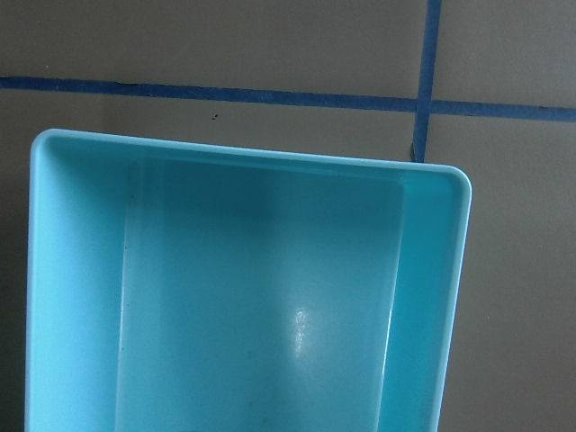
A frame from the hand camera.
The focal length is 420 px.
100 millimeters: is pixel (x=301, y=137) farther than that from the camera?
yes
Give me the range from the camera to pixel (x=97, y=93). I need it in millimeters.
The camera is 334 millimeters from pixel (x=97, y=93).
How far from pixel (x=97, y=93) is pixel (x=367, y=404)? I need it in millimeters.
Approximately 337 millimeters.
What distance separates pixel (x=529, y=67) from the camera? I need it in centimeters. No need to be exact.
Somewhere near 32 centimeters.
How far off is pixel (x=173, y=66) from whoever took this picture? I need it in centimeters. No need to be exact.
Depth: 33 centimeters.
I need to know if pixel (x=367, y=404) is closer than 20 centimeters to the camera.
no
